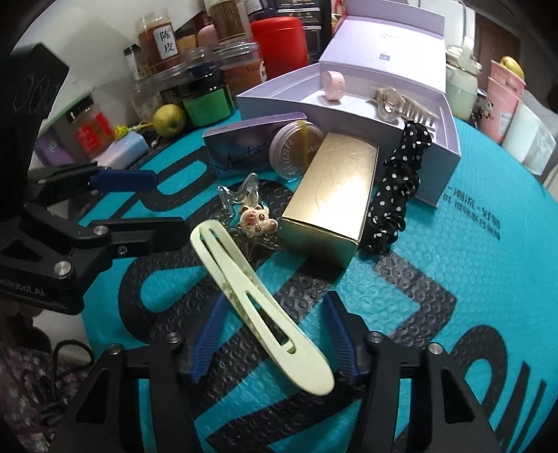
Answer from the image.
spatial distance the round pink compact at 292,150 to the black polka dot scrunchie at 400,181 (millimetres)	87
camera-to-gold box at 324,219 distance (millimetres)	114
